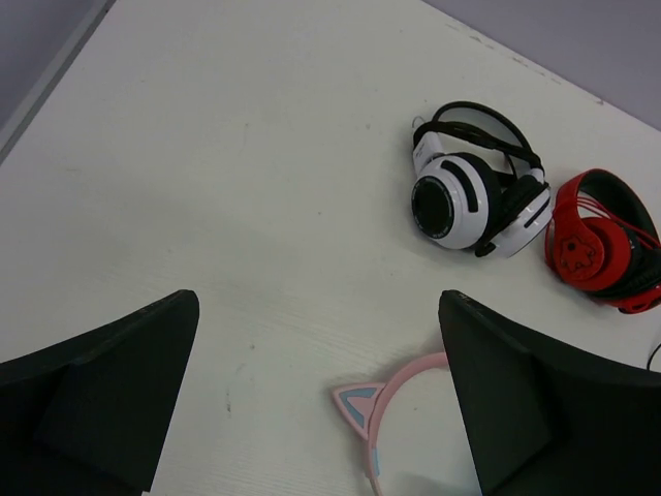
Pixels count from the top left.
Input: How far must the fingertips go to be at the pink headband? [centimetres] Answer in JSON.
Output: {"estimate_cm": 25.4}
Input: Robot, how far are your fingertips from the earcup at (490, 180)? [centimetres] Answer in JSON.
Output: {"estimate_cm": 29.3}
